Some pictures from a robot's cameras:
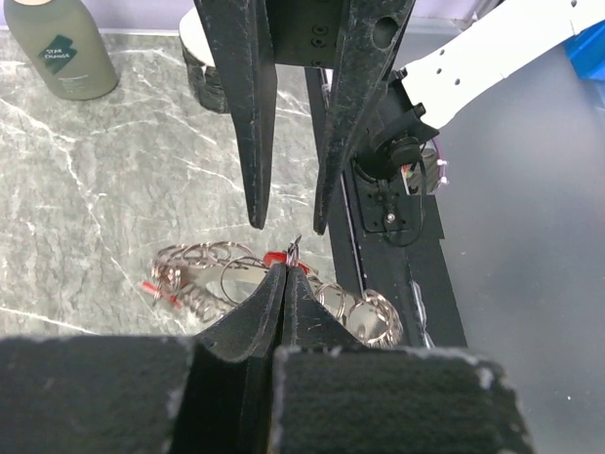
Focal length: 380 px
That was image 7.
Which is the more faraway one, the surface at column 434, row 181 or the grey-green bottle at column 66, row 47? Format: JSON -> {"estimate": "surface at column 434, row 181"}
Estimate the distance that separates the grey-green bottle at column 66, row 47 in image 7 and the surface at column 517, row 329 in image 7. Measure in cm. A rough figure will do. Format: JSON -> {"estimate_cm": 64}
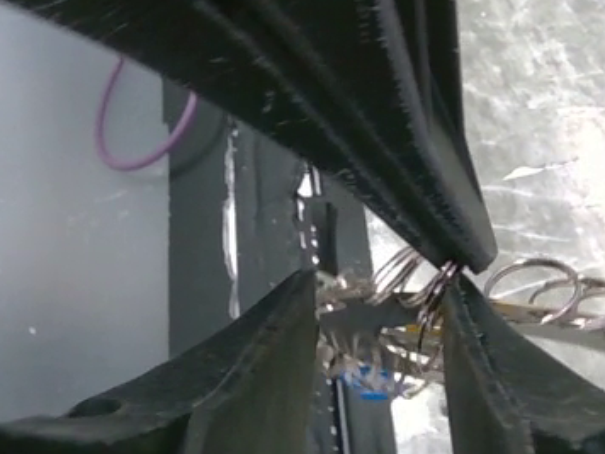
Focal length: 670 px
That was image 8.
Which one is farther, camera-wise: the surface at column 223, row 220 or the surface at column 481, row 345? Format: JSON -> {"estimate": "surface at column 223, row 220"}
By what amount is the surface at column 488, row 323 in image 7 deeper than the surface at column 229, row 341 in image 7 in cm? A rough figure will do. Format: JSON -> {"estimate_cm": 41}
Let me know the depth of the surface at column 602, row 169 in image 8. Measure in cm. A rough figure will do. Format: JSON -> {"estimate_cm": 42}
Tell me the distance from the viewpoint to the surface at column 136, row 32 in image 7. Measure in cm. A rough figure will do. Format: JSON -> {"estimate_cm": 56}
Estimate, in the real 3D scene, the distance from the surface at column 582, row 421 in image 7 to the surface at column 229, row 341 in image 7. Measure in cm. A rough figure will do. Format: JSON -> {"estimate_cm": 57}
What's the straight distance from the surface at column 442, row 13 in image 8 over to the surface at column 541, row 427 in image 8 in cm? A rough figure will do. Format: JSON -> {"estimate_cm": 10}
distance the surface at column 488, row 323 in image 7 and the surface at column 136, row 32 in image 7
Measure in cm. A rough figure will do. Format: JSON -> {"estimate_cm": 64}
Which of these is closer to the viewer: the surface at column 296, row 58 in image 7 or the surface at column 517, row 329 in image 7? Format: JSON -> {"estimate": "surface at column 296, row 58 in image 7"}
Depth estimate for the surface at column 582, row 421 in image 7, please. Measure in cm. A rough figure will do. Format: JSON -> {"estimate_cm": 46}
